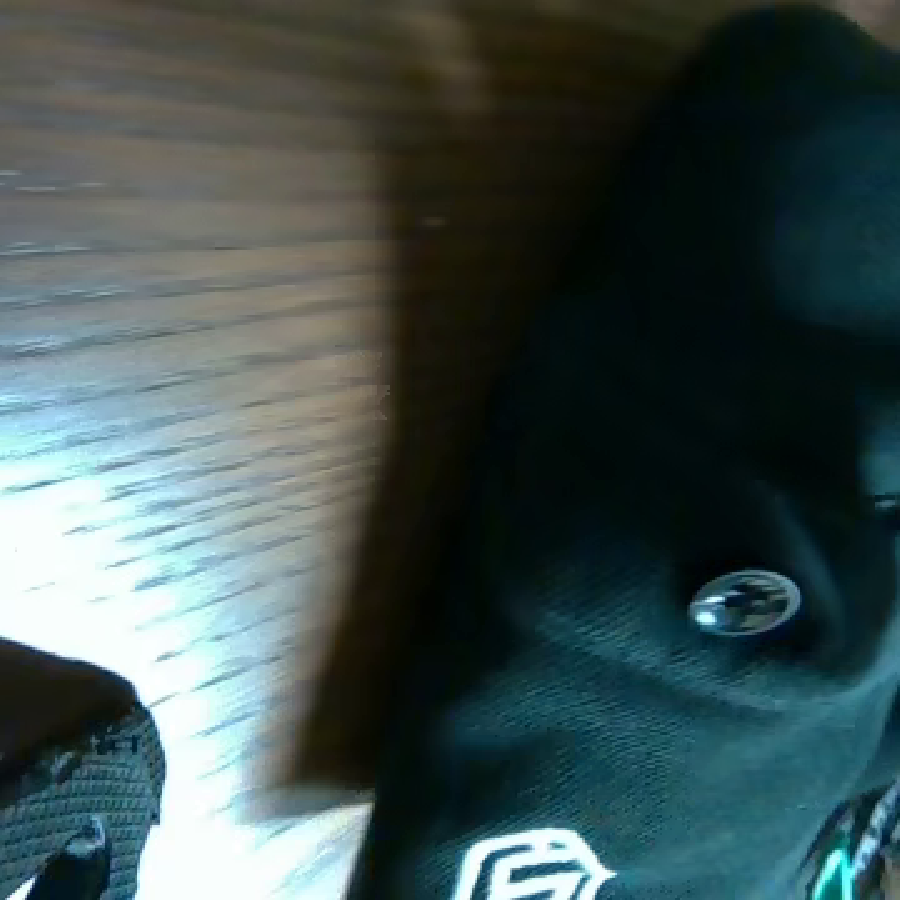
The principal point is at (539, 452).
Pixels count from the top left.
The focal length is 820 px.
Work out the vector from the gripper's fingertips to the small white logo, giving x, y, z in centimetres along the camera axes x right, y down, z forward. (0.1, 2.5, 2.0)
